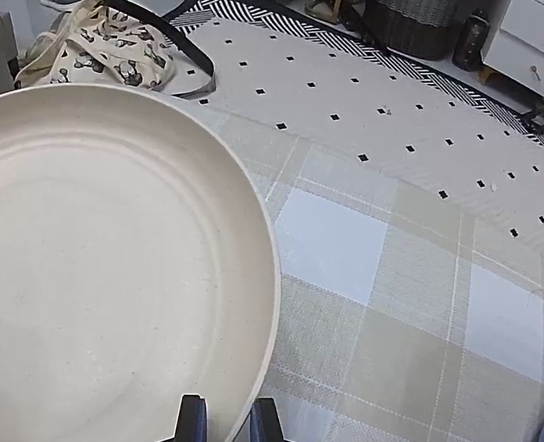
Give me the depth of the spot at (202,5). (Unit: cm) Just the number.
134.8

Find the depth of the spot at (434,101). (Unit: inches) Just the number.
45.5

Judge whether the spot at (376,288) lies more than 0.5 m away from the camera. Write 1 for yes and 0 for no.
0

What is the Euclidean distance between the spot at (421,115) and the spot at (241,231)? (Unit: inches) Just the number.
41.7

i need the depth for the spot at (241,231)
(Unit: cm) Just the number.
15.7

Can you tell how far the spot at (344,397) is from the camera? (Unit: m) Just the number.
0.215

